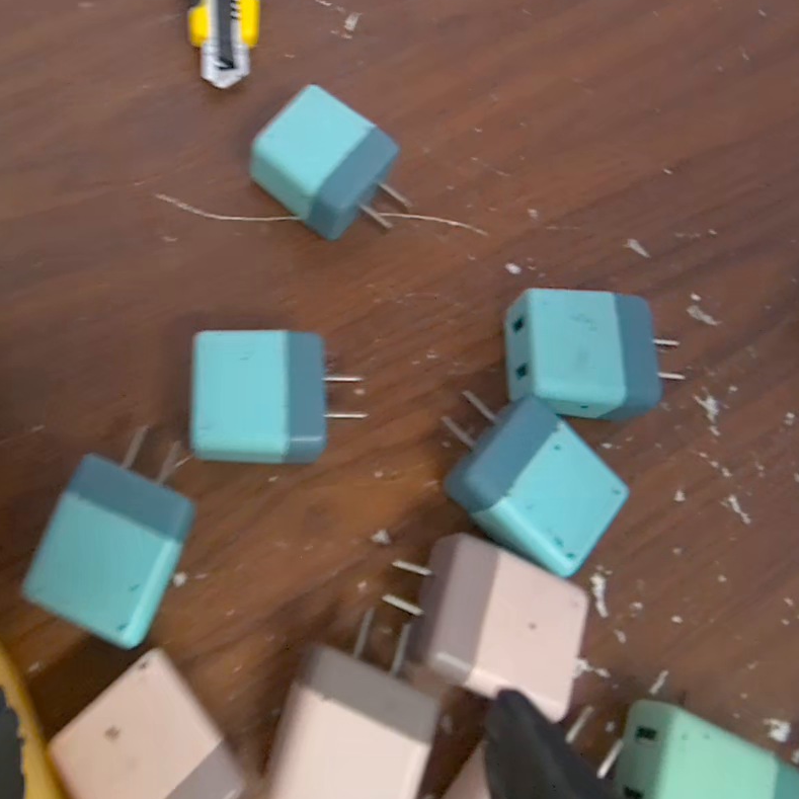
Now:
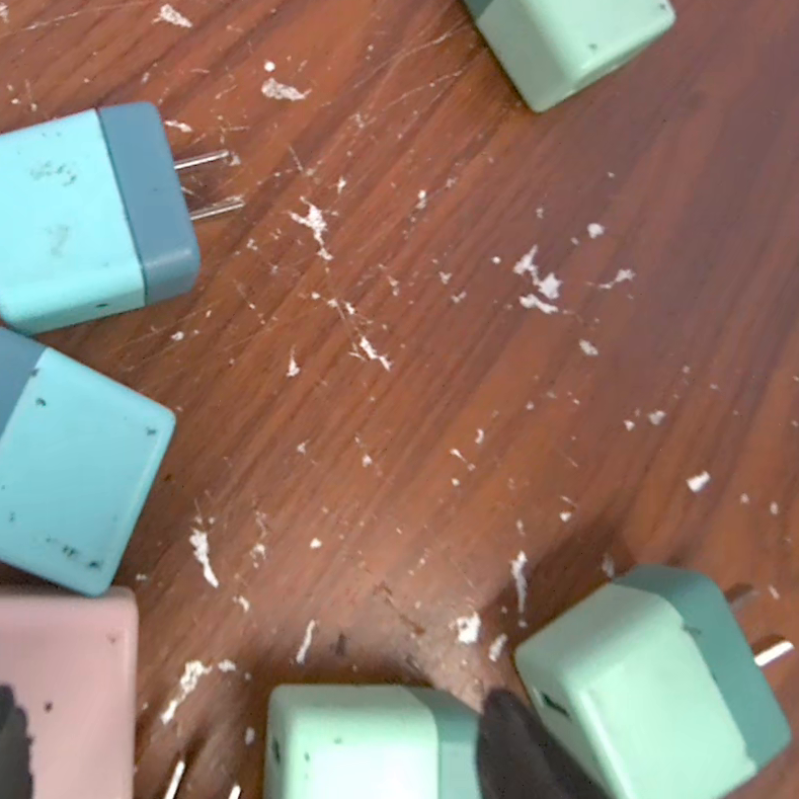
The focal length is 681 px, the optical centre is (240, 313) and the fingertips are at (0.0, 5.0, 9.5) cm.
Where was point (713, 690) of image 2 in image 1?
out of view
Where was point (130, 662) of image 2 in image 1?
[581, 623]
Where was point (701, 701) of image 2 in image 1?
out of view
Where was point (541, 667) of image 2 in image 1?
out of view
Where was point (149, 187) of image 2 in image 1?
[637, 348]
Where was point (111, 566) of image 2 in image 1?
[578, 561]
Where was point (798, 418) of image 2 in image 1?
out of view
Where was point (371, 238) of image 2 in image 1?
[748, 431]
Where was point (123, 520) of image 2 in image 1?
[590, 537]
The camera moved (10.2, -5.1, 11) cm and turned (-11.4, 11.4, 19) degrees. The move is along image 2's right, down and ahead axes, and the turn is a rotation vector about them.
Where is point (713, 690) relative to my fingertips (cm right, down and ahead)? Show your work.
Match in image 1: out of view, so can't triangulate
Depth ≈ 15.5 cm
Right of the camera ≈ 10.8 cm
Down from the camera ≈ 8.0 cm
From the fingertips = (right, down, depth) - fingertips = (10.8, 8.0, 15.5) - (0.0, 5.0, 9.5) = (10.8, 3.0, 6.0) cm
Is that point where the fingertips would close? no
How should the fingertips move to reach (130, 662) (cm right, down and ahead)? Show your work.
Match in image 1: (581, 623)
Lens distortion: small
Corrected for the turn = (581, 623) rotated by (11.4, -11.4, -19) degrees = (464, 367)
Shift in x = 464 - 130 = 334 px
Pixels from centre = 464 - 240 = 224 px
Depth = (focal length × move right - pixels from centre × move ahead) / shift = (681 × 10.2 - 224 × 11) / 334 = (6946.2 - 2464) / 334 = 4482.2 / 334 = 13.4 cm
Right of the camera ≈ -2.2 cm
Down from the camera ≈ 6.4 cm
From the fingertips = (right, down, depth) - fingertips = (-2.2, 6.4, 13.4) - (0.0, 5.0, 9.5) = (-2.2, 1.4, 3.9) cm
Is that point where the fingertips would close? no
